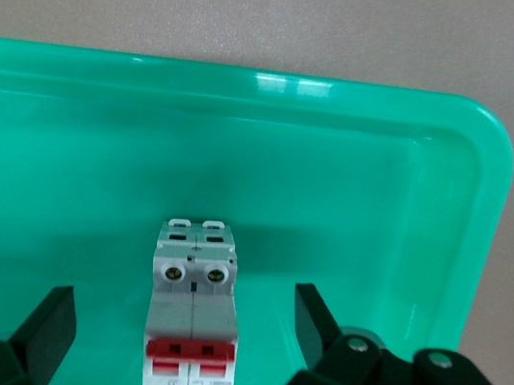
hand lateral shift for the green tray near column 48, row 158 (millimetres) ... left 69
lateral gap from the jaws to the breaker (millimetres) ... right 4
fingertip plane to the green tray (millimetres) ... 31
Wrist image vertical direction from the tool axis for the green tray ... up
